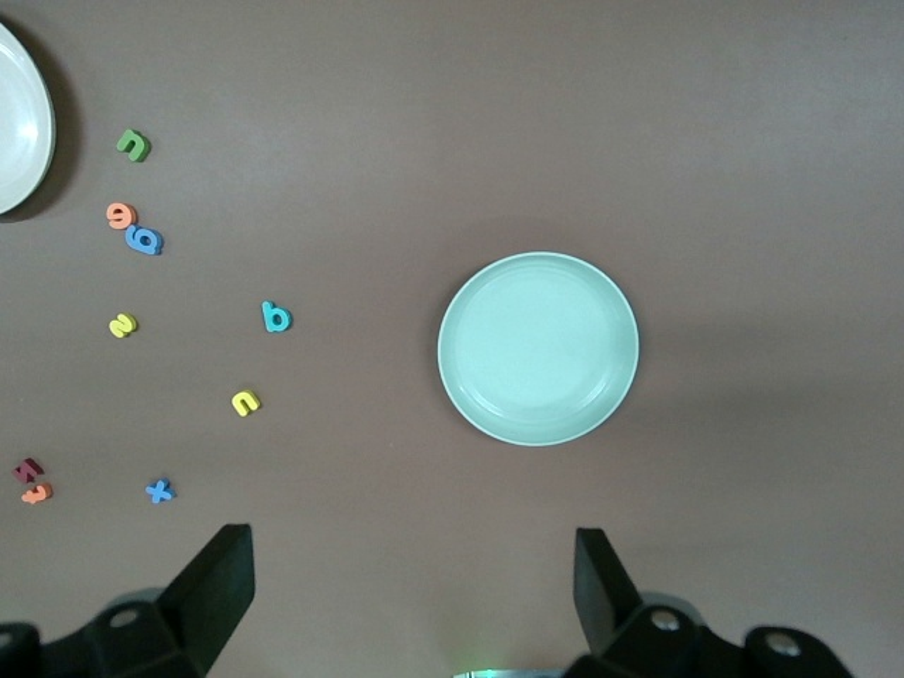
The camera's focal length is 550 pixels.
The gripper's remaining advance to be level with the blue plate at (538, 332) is 398 millimetres.
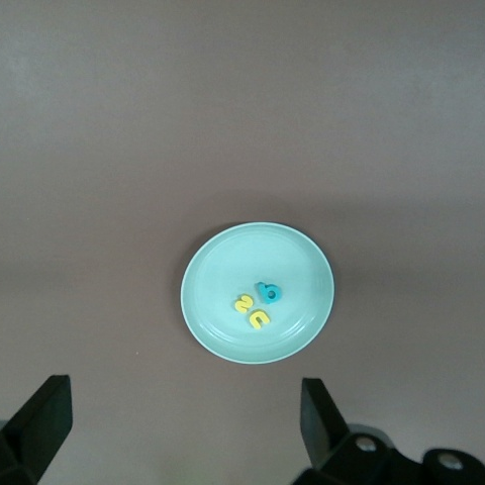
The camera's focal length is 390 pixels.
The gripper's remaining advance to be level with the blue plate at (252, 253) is 346 millimetres.
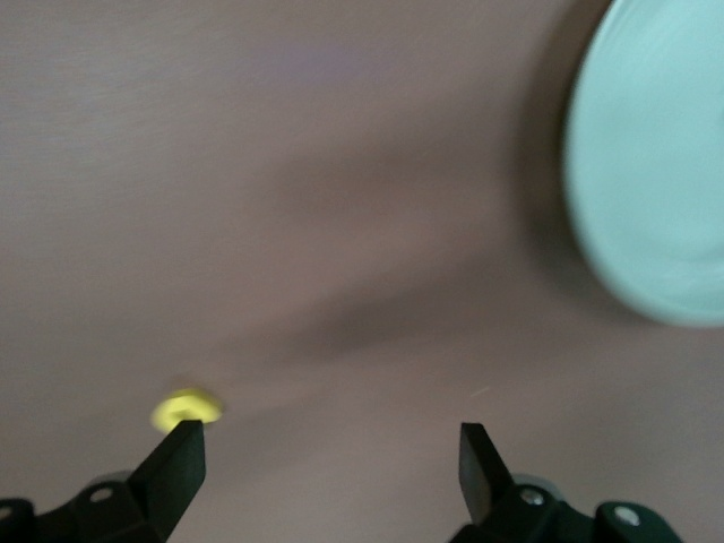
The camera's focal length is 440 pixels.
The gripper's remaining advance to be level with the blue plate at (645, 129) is 58 millimetres.
